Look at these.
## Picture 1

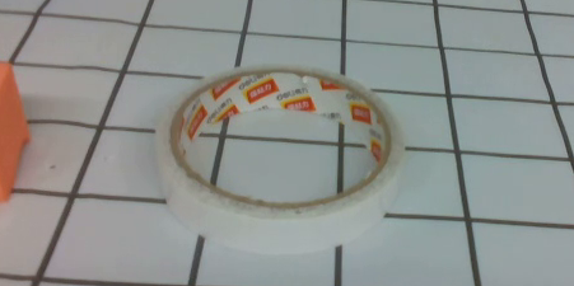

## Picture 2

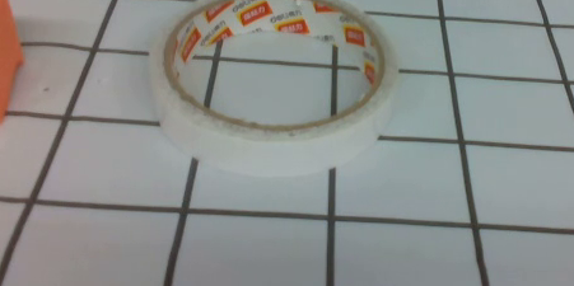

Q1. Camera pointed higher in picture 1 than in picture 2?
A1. Yes

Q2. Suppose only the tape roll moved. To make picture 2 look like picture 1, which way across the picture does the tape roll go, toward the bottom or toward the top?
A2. Toward the bottom

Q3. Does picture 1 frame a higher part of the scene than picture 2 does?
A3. Yes

